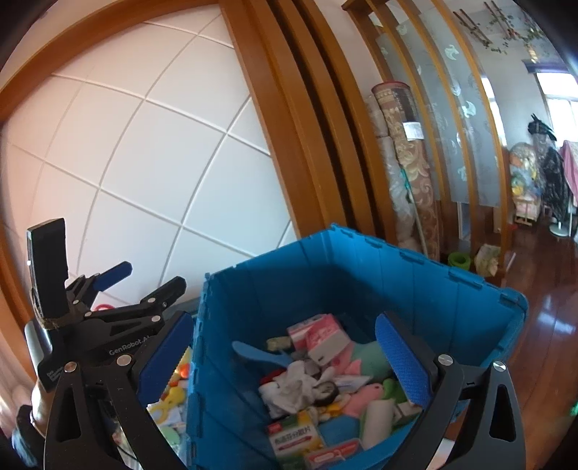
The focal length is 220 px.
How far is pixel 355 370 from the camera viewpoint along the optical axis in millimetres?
390

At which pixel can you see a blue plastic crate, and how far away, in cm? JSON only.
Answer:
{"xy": [415, 286], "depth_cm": 34.1}

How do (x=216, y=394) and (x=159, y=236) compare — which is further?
(x=159, y=236)

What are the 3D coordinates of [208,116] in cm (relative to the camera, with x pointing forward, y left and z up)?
(76.0, 30.9, 53.1)

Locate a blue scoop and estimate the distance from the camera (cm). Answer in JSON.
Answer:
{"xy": [258, 356], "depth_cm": 42.2}

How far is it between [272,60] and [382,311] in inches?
38.14

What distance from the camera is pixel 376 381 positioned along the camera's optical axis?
1.182 feet

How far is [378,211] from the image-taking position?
37.97 inches

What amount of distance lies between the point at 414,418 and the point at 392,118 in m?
1.161

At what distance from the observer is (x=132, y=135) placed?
0.667 meters

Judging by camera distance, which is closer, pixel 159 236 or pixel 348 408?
pixel 348 408

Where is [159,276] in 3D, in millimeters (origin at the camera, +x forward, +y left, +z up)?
(825, 520, -124)

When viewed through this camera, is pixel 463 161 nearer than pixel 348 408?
No

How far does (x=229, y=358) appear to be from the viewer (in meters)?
0.367

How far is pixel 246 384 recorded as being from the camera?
1.192ft

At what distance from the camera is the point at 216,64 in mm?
704

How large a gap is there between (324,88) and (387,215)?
64.5 centimetres

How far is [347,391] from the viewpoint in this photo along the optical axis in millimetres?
338

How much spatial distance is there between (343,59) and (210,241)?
3.353 ft
